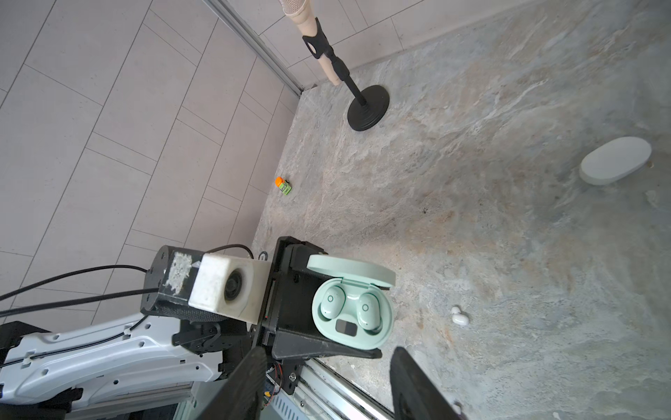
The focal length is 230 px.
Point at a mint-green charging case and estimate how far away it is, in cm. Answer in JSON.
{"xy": [360, 277], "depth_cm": 14.3}
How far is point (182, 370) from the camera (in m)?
0.412
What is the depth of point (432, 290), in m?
0.396
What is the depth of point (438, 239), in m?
0.412
